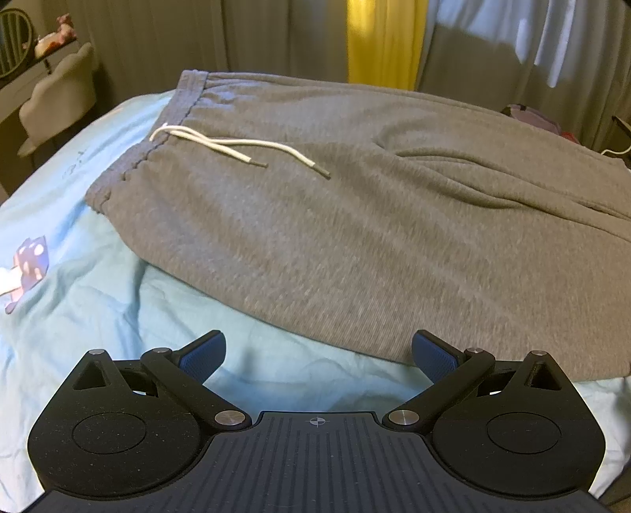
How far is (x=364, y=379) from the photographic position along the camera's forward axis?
0.18 m

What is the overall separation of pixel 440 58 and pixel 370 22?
12.23 inches

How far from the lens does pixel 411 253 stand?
22.3cm

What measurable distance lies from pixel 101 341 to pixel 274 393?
149mm

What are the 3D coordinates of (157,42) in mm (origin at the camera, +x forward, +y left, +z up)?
(829, 652, 902)

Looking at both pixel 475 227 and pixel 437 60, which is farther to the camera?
pixel 437 60

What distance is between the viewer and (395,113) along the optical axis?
0.38 m

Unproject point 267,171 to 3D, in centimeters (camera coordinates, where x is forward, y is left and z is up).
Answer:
(28.4, 4.8, 9.1)

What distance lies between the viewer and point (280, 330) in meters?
0.21

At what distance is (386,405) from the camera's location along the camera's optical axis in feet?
0.55

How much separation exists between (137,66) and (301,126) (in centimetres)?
117.8

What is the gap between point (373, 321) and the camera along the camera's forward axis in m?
0.20

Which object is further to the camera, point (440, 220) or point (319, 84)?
point (319, 84)

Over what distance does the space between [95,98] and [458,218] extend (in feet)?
5.25

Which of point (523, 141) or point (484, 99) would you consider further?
point (484, 99)

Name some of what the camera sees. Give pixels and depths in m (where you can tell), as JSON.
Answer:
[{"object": "light blue bed sheet", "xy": [99, 300], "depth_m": 0.211}, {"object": "white drawstring", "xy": [243, 141], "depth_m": 0.311}, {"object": "chair", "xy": [55, 103]}]

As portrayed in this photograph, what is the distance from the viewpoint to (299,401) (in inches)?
6.81

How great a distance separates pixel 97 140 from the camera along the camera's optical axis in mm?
378
